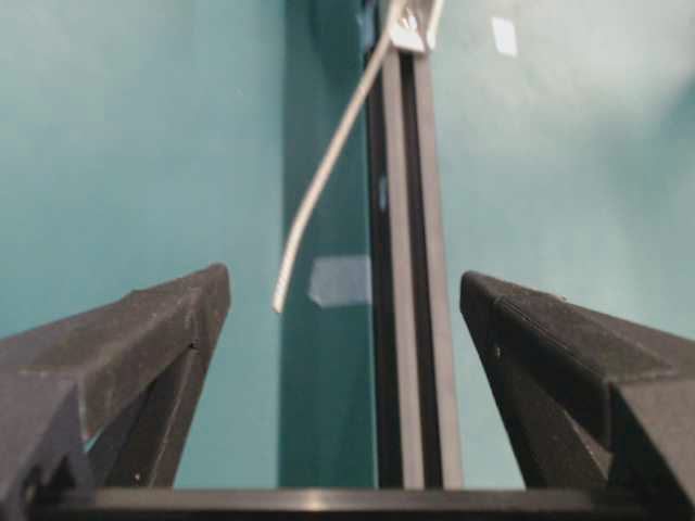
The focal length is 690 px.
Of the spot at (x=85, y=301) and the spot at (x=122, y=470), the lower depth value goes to the spot at (x=122, y=470).
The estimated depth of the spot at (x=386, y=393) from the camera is 0.218m.
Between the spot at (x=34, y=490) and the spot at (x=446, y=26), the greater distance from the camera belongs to the spot at (x=446, y=26).
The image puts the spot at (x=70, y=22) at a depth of 0.257m.
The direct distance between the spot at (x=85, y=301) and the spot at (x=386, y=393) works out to 0.101m.
